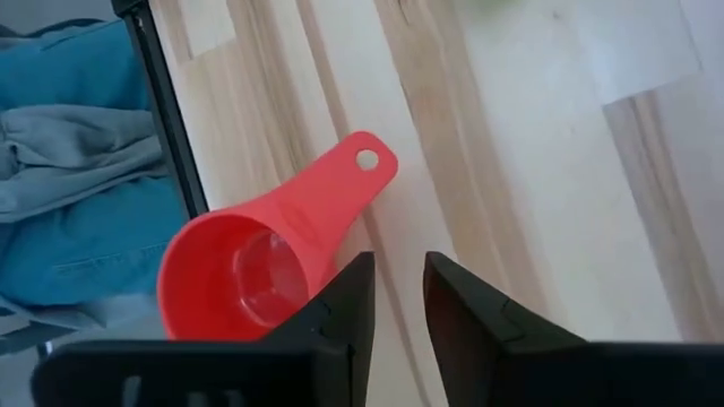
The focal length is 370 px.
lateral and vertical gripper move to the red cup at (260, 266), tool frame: Left: 2.9 inches, then down: 2.2 inches.
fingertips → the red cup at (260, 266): 5.3 inches.
